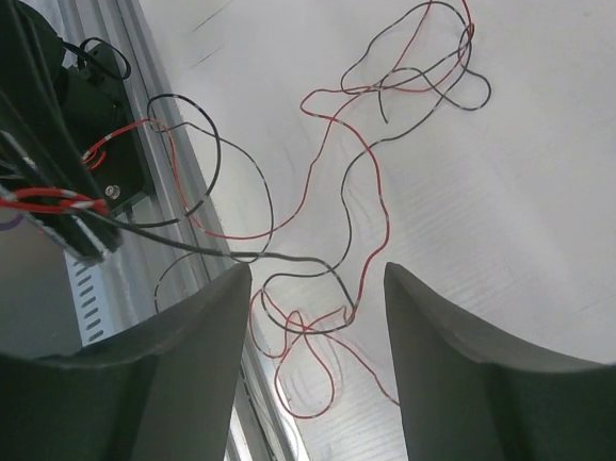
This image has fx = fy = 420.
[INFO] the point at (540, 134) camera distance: 0.276 m
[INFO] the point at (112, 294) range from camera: 0.380 m
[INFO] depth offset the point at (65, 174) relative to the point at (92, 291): -0.300 m
